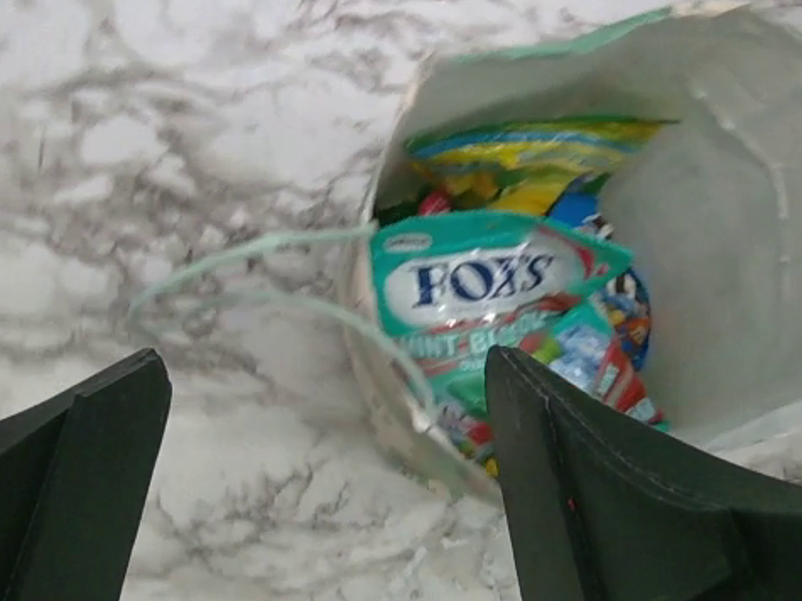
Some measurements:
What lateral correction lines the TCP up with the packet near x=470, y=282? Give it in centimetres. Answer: It's 6.1cm right.
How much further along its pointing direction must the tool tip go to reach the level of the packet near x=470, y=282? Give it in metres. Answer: Still 0.116m.
